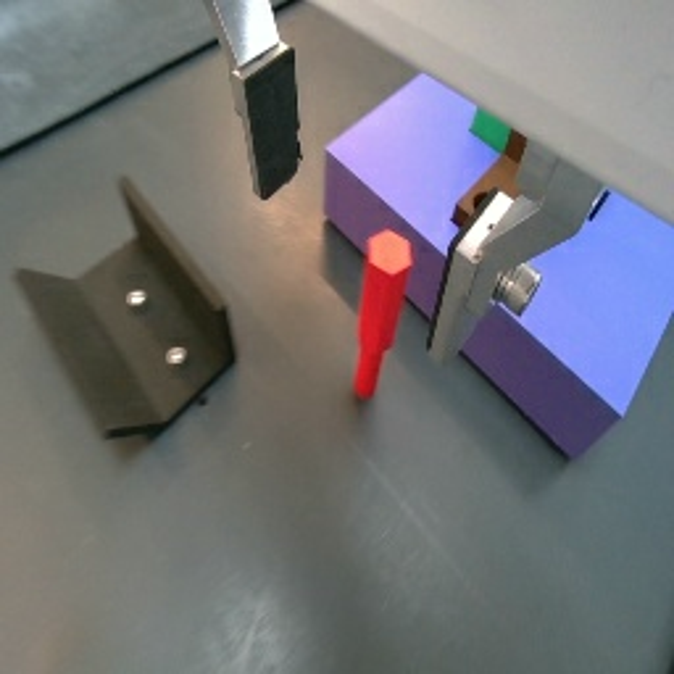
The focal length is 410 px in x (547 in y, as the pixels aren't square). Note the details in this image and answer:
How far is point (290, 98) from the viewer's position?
161mm

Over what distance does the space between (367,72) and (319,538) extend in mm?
371

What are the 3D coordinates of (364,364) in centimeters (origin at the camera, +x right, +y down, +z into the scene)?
(2.1, 1.3, 25.0)

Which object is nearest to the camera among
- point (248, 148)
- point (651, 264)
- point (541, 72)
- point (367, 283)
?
point (541, 72)

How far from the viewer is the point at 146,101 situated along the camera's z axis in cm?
40.5

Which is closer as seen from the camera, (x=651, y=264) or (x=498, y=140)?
(x=651, y=264)

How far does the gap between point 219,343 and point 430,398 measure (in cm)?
14.4

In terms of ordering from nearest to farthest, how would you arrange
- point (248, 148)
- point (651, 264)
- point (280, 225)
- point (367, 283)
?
point (248, 148), point (367, 283), point (651, 264), point (280, 225)

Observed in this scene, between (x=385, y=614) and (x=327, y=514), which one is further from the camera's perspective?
(x=327, y=514)

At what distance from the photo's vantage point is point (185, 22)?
433 mm

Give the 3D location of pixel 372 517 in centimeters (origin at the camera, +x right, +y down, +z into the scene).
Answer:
(2.5, 8.0, 24.3)

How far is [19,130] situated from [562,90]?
17.66 inches

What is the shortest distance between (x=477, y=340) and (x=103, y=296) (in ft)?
0.863

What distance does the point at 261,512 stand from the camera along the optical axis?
24.1 centimetres

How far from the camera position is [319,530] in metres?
0.238

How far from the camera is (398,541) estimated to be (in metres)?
0.237

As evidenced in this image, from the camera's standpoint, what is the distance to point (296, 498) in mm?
245

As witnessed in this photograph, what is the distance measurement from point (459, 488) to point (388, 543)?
52 mm

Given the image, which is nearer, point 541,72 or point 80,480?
point 541,72

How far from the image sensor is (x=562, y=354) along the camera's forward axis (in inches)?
9.19

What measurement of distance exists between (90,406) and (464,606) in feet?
0.729

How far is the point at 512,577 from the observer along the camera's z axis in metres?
0.231

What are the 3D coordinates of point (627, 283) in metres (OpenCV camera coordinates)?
(0.190, -0.026, 0.259)
